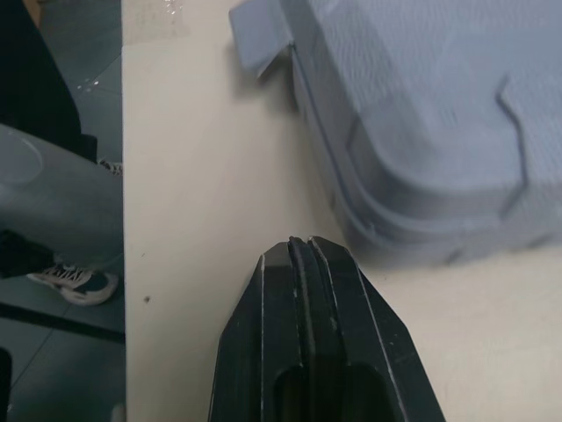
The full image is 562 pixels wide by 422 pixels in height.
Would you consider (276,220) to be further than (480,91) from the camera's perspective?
Yes

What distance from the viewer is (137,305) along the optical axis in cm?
9.7

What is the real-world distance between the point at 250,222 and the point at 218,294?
2.4 centimetres

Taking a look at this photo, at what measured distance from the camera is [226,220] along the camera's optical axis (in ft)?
0.354

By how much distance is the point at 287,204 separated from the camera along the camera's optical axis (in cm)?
11.0

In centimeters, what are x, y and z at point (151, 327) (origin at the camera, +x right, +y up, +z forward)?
(-3.5, -3.1, 9.3)

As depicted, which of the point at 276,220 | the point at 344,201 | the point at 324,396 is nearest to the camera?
the point at 324,396

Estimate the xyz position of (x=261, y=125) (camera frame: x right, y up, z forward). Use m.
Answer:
(-0.007, 0.033, 0.128)

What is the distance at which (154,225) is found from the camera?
112 mm

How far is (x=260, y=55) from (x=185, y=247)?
0.236ft

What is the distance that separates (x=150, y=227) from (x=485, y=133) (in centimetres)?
9.5

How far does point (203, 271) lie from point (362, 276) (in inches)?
1.94

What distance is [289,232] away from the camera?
0.105 meters

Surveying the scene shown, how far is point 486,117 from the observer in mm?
65

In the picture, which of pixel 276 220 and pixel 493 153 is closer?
pixel 493 153

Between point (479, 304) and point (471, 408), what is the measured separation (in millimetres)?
26

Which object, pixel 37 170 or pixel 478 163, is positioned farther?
pixel 37 170

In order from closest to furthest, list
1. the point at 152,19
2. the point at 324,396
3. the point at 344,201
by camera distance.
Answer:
the point at 324,396 → the point at 344,201 → the point at 152,19

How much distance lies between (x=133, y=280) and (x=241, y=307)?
0.156ft

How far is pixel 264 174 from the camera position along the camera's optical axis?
11.7cm

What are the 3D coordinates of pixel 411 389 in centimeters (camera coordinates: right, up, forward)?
(2.1, -2.9, 5.5)

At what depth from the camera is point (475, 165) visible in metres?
0.060

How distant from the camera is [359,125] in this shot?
6.8 cm
